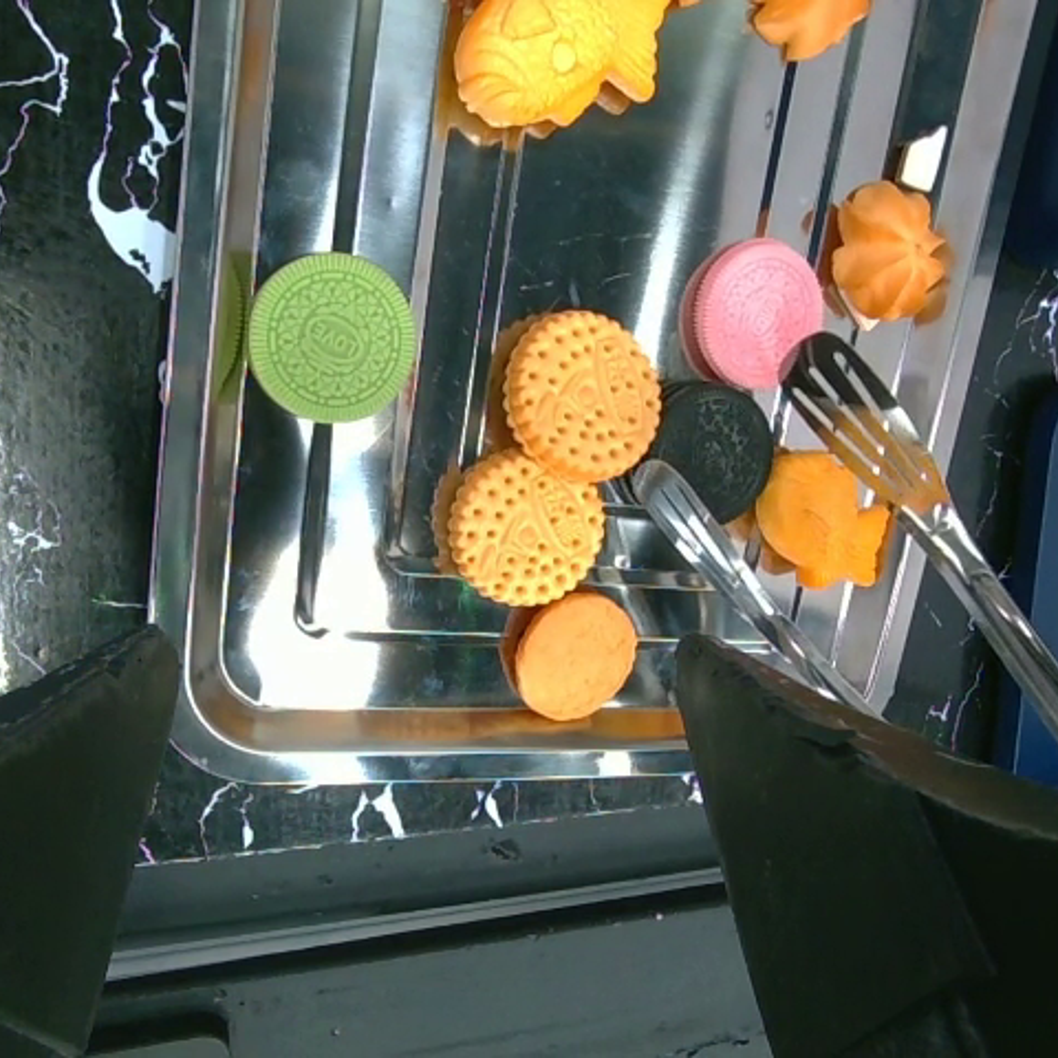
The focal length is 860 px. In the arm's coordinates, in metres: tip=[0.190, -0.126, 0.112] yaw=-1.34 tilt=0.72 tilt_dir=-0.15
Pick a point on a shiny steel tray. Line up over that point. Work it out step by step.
Shiny steel tray: pixel (338, 660)
Where the gripper would land: (323, 531)
Gap right in the picture: about 0.004 m
Gap up in the picture: about -0.040 m
Picture right, in the arm's axes = (cos(yaw), sin(yaw)) = (cos(-1.34), sin(-1.34)) = (0.229, -0.973)
Picture up, in the arm's axes = (-sin(yaw), cos(yaw)) = (0.973, 0.229)
Move = gap right * picture right + gap up * picture up = 0.004 * (0.229, -0.973) + (-0.040) * (0.973, 0.229) = (-0.038, -0.013) m
New position = tip + move = (0.190, -0.126) + (-0.038, -0.013) = (0.152, -0.139) m
Length of the move = sqrt((-0.038)^2 + (-0.013)^2) = 0.040 m
Already lined up (within 0.02 m)? 0.040 >= 0.02, so no
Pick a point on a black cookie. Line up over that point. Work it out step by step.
Black cookie: pixel (715, 435)
Where the gripper would land: (323, 531)
Gap right in the picture: about 0.117 m
Gap up in the picture: about 0.027 m
Picture right, in the arm's axes = (cos(yaw), sin(yaw)) = (cos(-1.34), sin(-1.34)) = (0.229, -0.973)
Picture up, in the arm's axes = (-sin(yaw), cos(yaw)) = (0.973, 0.229)
Move = gap right * picture right + gap up * picture up = 0.117 * (0.229, -0.973) + 0.027 * (0.973, 0.229) = (0.053, -0.108) m
New position = tip + move = (0.190, -0.126) + (0.053, -0.108) = (0.243, -0.234) m
Length of the move = sqrt(0.053^2 + (-0.108)^2) = 0.120 m
Already lined up (within 0.02 m)? 0.120 >= 0.02, so no
